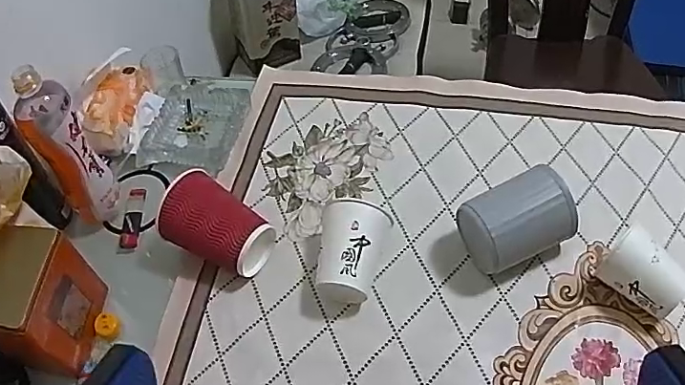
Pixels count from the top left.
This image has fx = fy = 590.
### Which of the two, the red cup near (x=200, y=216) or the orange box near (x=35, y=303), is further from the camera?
the red cup

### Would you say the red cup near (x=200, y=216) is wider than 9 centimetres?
no

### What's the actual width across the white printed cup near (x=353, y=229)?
6.3 centimetres

